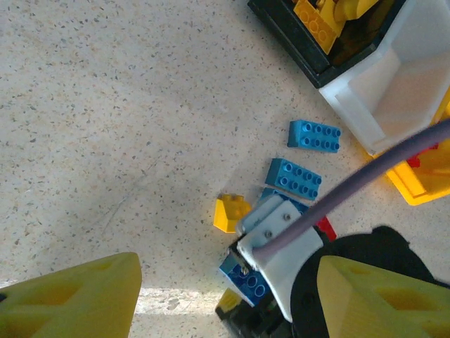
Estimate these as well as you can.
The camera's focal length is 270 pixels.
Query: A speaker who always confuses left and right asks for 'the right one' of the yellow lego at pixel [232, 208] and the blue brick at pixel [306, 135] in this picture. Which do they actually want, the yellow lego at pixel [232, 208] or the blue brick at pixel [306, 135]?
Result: the yellow lego
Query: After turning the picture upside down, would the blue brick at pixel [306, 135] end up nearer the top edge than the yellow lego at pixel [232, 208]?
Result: no
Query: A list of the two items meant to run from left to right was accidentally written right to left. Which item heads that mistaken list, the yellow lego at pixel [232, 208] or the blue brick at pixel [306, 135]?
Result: the blue brick
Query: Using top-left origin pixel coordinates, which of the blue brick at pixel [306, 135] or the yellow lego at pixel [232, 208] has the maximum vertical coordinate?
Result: the yellow lego
